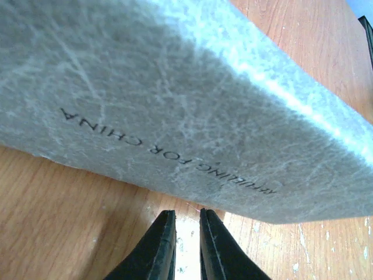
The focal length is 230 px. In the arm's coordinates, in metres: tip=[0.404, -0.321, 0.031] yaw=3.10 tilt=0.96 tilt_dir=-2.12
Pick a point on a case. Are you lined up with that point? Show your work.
Case: at (175, 87)
Going straight down, the gripper lands at: (164, 224)
Gap right in the picture ≈ -0.041 m, ignoring height (the point only appears right of the landing spot because of the viewpoint)
Gap up in the picture ≈ 0.020 m
Picture right, in the arm's axes = (cos(yaw), sin(yaw)) = (cos(3.10), sin(3.10)) = (-0.999, 0.042)
Picture up, in the arm's axes = (-sin(yaw), cos(yaw)) = (-0.042, -0.999)
Move = gap right * picture right + gap up * picture up = -0.041 * (-0.999, 0.042) + 0.020 * (-0.042, -0.999) = (0.040, -0.022) m
New position = tip + move = (0.404, -0.321) + (0.040, -0.022) = (0.444, -0.343) m
Distance to move = sqrt(0.040^2 + (-0.022)^2) = 0.046 m
Lined up (within 0.02 m)? 0.046 >= 0.02, so no
